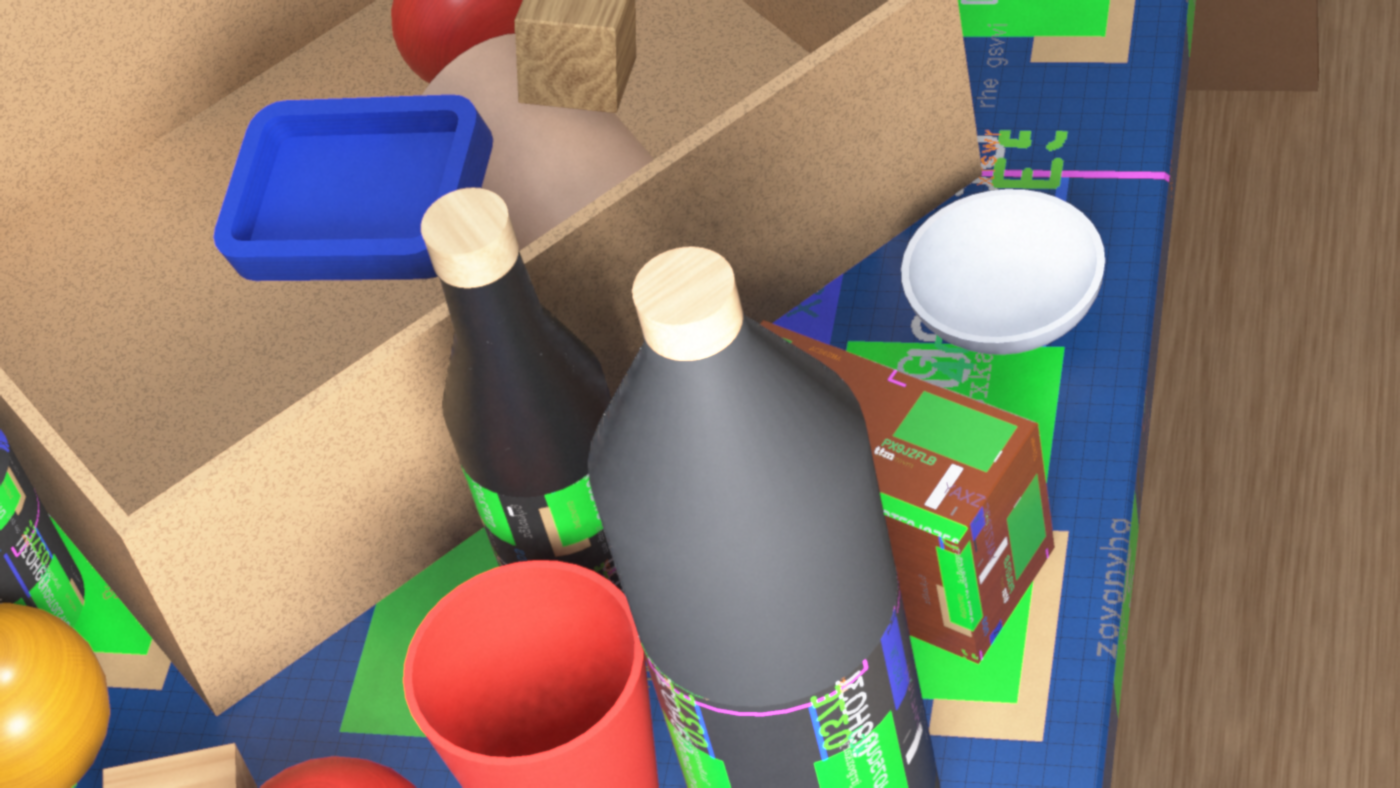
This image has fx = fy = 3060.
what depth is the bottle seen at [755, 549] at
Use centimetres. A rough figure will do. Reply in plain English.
Depth: 92 centimetres.
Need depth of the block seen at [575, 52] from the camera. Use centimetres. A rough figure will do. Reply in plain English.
The depth is 125 centimetres.
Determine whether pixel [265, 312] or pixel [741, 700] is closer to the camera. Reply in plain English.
That's pixel [741, 700].
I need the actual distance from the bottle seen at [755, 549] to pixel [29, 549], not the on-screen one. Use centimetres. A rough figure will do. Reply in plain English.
40 centimetres or so.
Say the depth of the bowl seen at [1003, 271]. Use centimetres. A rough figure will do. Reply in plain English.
Maybe 128 centimetres.
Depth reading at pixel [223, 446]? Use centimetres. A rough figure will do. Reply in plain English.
129 centimetres from the camera.
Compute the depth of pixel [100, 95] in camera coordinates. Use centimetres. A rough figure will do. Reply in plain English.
The camera is 138 centimetres from pixel [100, 95].
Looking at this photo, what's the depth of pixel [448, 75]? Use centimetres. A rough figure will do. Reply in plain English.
Roughly 128 centimetres from the viewpoint.
